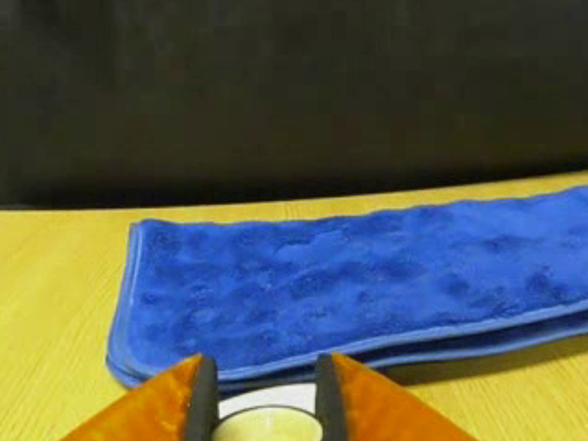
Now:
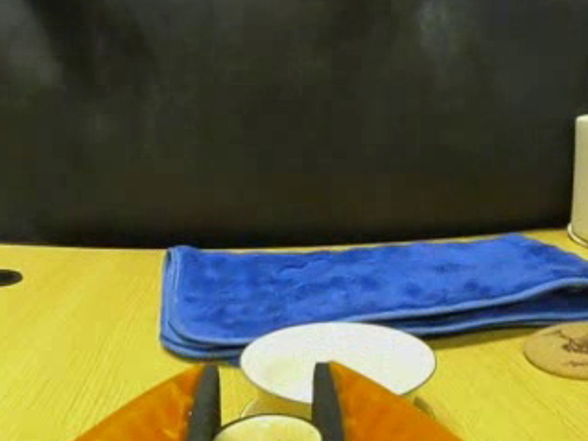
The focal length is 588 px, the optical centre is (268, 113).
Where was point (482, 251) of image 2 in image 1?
[547, 214]
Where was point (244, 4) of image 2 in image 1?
out of view
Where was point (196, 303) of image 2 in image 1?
[158, 306]
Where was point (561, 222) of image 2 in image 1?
out of view
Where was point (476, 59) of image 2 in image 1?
out of view
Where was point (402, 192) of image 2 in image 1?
[442, 129]
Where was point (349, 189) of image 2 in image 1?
[375, 127]
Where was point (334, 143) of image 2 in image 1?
[353, 70]
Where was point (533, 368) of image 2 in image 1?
out of view
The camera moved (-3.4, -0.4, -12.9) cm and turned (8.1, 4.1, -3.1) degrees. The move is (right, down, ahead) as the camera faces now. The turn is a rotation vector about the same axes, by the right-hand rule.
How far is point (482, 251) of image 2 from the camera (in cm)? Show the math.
Same point in image 1: (547, 214)
Lens distortion: too large to triangulate
Depth ≈ 45.7 cm
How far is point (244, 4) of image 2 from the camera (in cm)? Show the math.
Same point in image 1: out of view, so can't triangulate
Depth ≈ 61.4 cm
